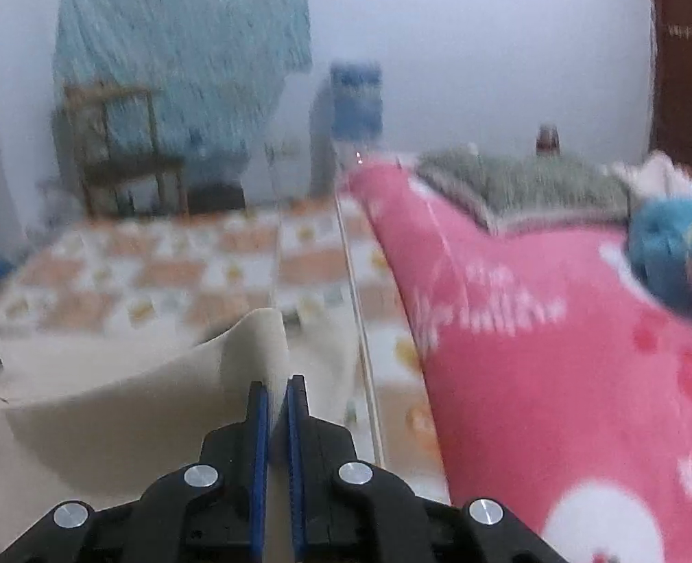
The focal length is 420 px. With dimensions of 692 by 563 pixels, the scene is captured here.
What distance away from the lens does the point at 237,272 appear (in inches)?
21.91

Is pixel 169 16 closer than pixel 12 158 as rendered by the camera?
No

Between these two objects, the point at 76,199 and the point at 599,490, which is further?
the point at 76,199

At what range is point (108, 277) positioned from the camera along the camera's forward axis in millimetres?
535

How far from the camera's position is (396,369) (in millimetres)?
372

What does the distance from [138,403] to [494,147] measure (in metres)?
2.310

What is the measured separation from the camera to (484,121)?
2.051 metres

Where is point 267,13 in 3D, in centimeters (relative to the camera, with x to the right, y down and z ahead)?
(-32.6, -131.2, 173.8)

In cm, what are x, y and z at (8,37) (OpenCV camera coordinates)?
(-144.8, -114.3, 119.8)

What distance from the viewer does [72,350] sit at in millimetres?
348

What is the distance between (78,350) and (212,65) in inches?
74.78

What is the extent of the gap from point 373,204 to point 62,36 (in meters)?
2.068

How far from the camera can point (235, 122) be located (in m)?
1.981

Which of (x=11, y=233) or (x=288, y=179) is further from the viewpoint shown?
(x=288, y=179)

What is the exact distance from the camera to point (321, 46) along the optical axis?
5.982 feet

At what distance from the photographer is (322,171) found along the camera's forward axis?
2165 mm

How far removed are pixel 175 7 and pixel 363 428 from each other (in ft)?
7.022

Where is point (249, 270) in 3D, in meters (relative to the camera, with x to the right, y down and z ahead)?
(-0.130, -0.015, 0.561)

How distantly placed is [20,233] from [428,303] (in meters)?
1.897

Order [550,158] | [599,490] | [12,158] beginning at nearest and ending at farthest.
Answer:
1. [599,490]
2. [550,158]
3. [12,158]

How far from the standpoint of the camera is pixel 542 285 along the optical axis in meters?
0.474

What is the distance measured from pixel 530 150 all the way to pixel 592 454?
7.405ft

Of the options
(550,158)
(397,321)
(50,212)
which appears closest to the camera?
(397,321)
